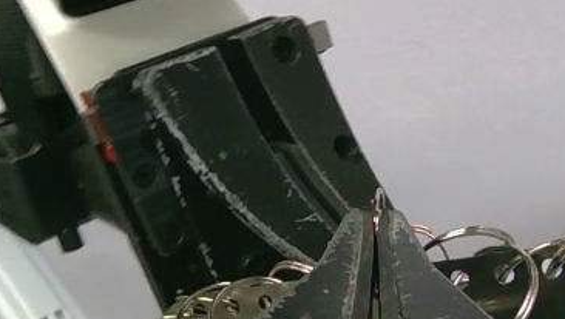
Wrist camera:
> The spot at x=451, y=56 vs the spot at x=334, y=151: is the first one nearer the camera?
no
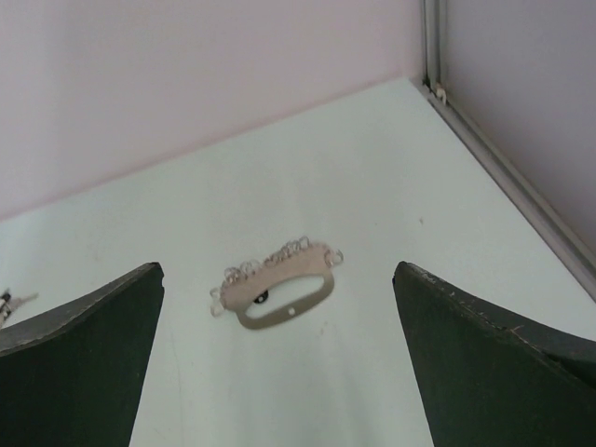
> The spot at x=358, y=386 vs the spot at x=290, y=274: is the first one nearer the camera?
yes
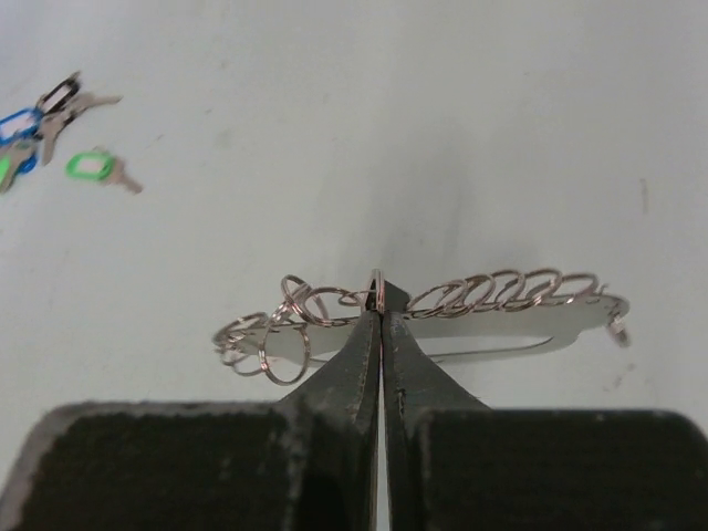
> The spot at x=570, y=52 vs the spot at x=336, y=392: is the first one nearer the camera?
no
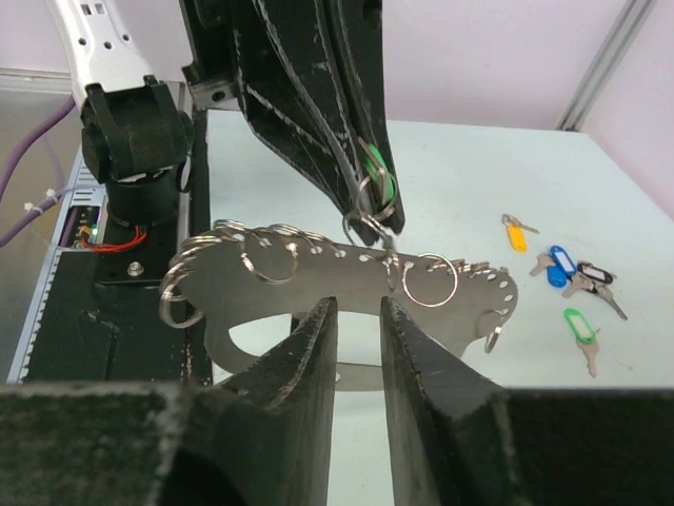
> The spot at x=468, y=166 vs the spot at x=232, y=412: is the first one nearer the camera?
no
